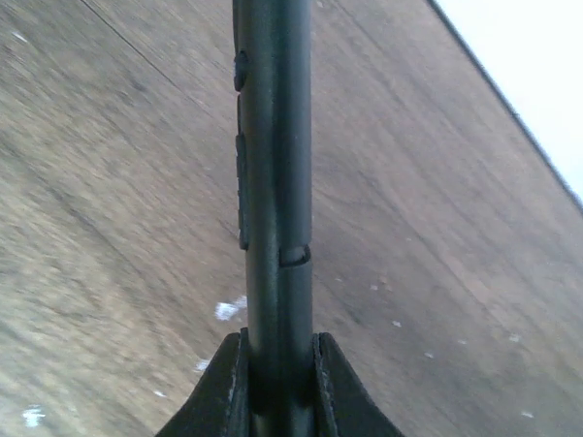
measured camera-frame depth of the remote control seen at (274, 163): 0.065 m
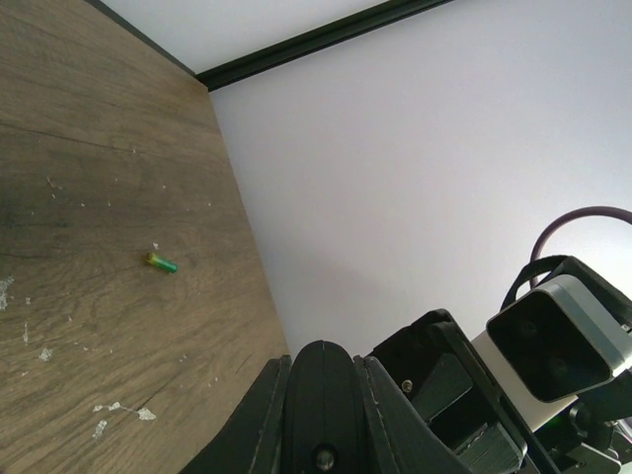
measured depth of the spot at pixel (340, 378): 0.072 m
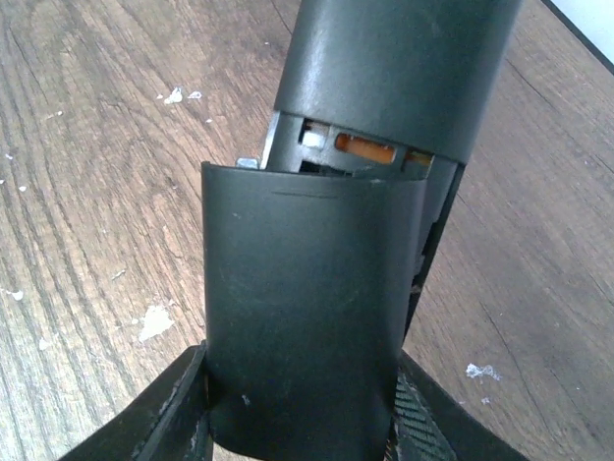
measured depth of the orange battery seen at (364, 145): 0.074 m
